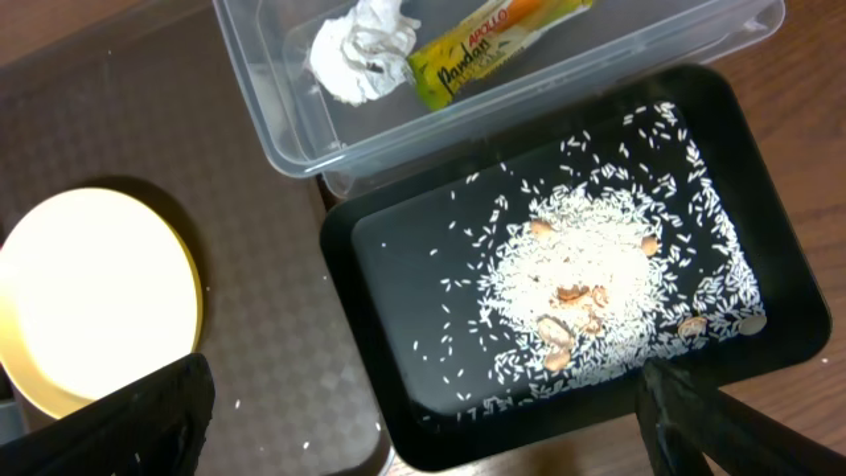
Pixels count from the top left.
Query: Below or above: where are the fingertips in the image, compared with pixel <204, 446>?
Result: above
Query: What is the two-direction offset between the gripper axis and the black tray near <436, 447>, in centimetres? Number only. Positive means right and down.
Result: (+1.2, +18.5)
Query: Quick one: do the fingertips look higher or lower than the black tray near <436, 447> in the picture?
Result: higher
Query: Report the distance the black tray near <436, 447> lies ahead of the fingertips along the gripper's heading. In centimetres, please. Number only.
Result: 13.7
